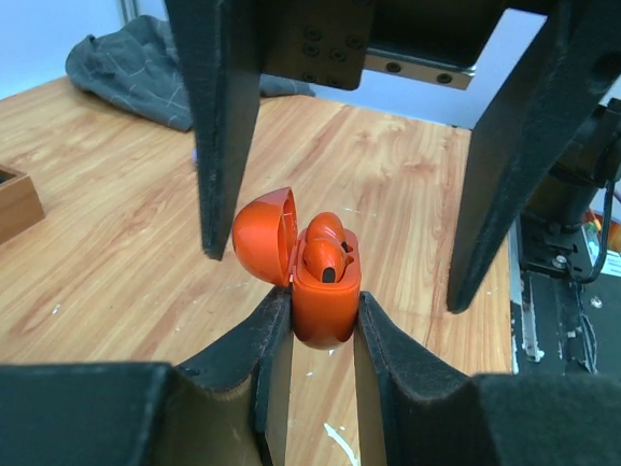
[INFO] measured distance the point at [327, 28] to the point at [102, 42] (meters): 0.634
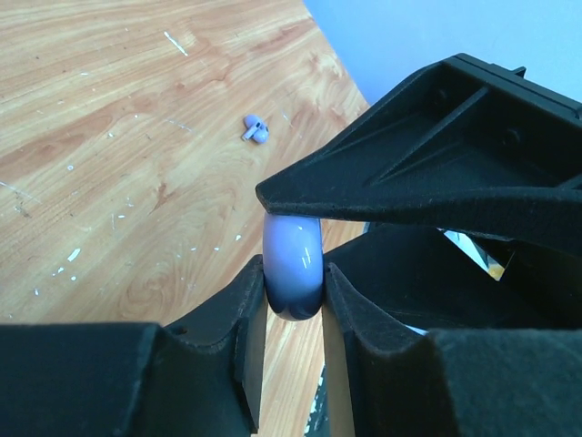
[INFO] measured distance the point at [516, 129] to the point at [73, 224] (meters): 0.218
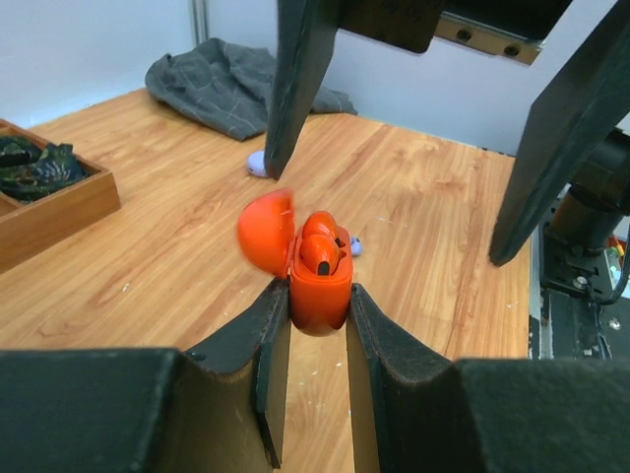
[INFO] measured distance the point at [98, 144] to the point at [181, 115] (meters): 0.149
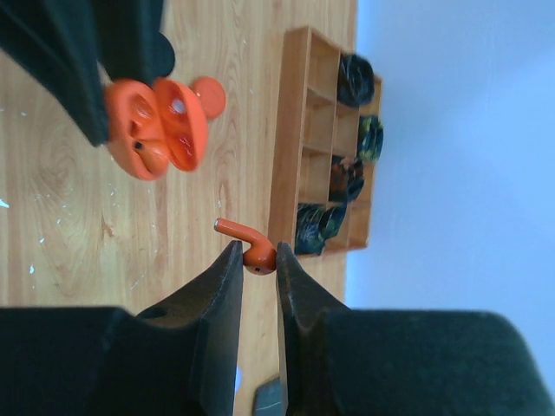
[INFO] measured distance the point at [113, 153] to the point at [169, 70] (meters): 0.226
